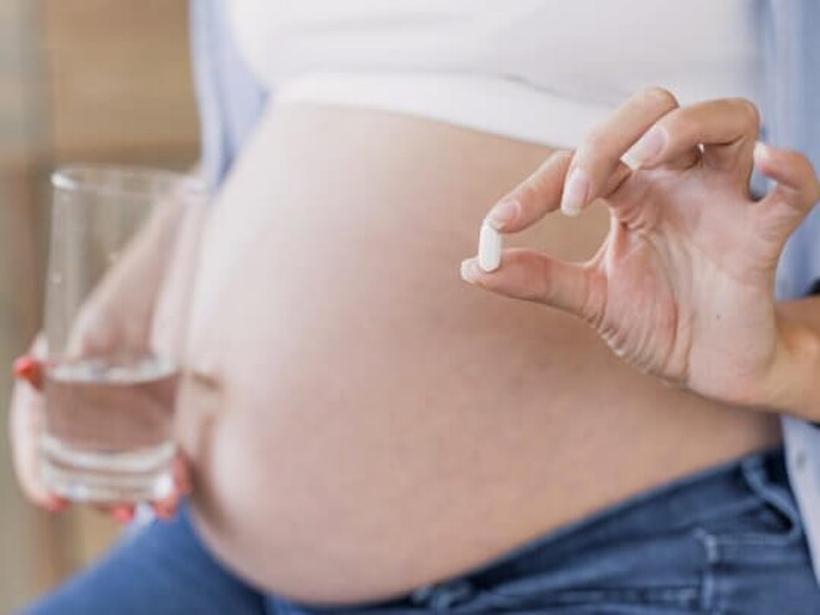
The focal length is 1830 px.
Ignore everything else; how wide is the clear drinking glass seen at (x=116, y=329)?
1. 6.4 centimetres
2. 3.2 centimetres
1
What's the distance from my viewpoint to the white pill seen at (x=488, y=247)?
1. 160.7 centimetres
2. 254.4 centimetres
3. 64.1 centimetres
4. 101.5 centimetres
3
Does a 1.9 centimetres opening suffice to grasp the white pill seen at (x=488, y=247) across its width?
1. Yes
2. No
1
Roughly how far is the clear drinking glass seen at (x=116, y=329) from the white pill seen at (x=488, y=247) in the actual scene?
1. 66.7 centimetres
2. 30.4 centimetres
2
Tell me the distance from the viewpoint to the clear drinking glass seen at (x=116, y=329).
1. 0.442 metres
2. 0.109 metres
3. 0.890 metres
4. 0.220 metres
3
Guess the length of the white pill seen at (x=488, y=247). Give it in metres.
0.017 metres
